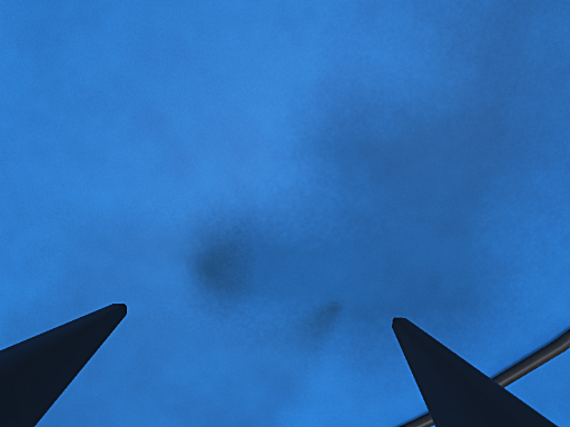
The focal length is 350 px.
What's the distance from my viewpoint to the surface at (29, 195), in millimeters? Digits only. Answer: 178
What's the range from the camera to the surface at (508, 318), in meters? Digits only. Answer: 0.169
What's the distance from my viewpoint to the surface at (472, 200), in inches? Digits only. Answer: 6.4
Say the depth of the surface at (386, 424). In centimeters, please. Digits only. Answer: 18.1
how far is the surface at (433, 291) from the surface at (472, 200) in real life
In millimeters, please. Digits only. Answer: 47
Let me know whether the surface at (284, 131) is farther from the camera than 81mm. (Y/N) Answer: Y
